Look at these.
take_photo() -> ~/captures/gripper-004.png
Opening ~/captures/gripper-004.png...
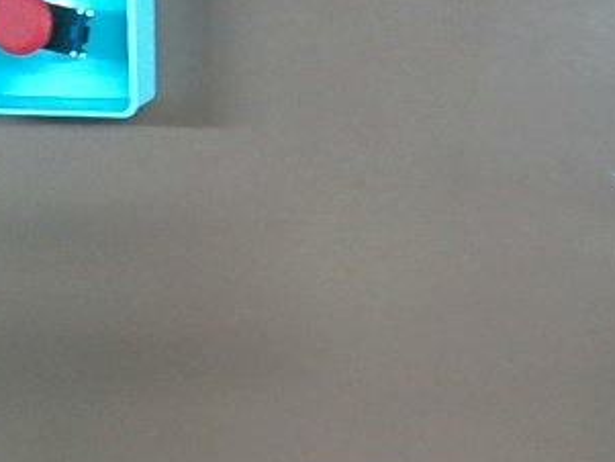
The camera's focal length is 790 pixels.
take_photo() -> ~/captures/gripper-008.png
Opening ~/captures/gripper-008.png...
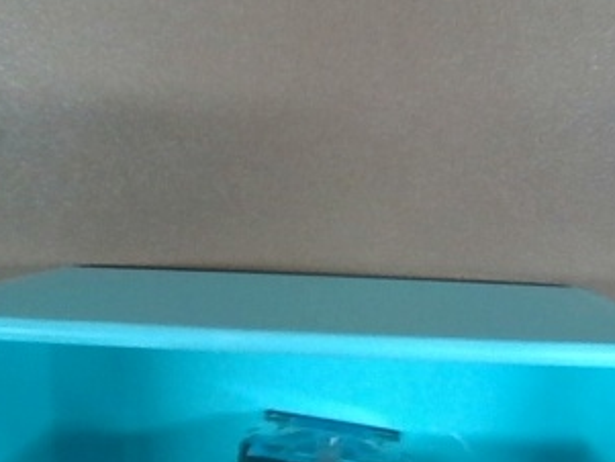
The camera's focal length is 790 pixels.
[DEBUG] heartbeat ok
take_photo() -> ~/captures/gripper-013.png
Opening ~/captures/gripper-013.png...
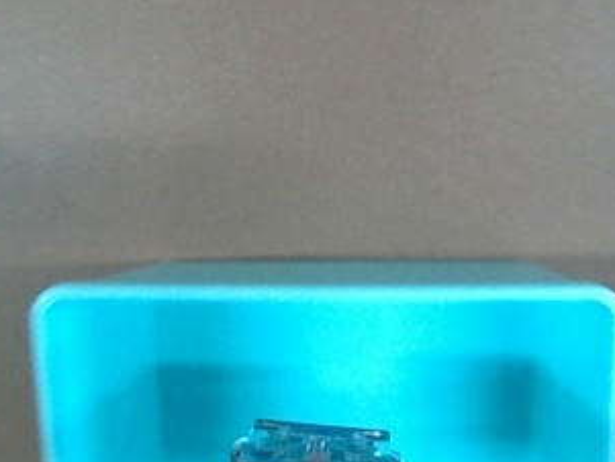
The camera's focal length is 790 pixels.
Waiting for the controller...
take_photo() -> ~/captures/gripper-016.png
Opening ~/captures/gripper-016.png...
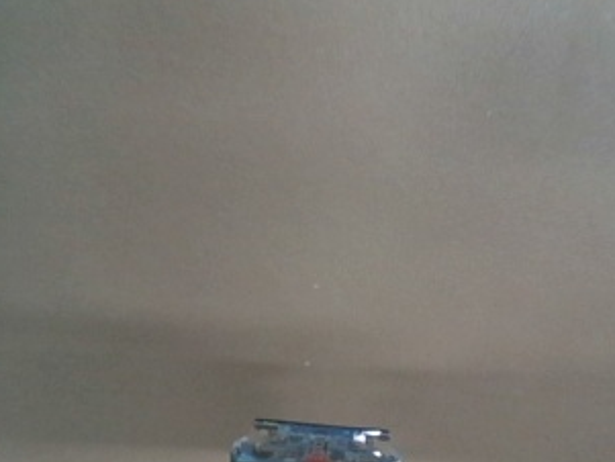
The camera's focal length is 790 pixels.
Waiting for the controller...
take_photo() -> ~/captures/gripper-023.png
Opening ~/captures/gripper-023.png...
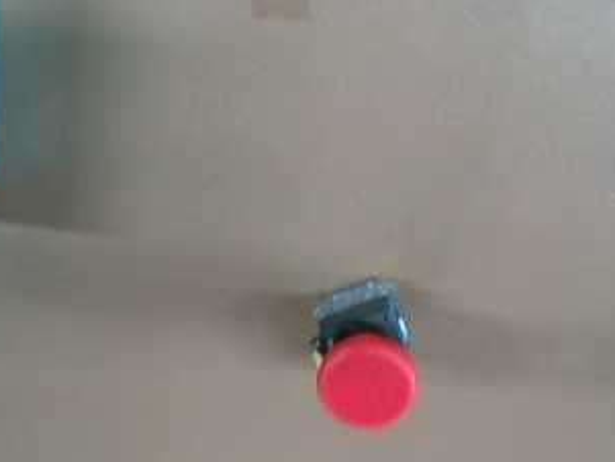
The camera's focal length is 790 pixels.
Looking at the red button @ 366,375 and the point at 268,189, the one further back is the point at 268,189.
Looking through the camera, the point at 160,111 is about 13.7 inches away.
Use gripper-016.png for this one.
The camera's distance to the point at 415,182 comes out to 8.2 inches.
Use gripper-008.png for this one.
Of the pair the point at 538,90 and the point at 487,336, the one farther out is the point at 538,90.
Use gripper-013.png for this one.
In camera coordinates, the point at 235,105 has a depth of 9.8 inches.
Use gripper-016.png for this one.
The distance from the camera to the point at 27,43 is 7.7 inches.
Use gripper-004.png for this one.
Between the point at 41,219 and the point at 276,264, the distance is 6.6 inches.
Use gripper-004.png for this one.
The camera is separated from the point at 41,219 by 22.0 inches.
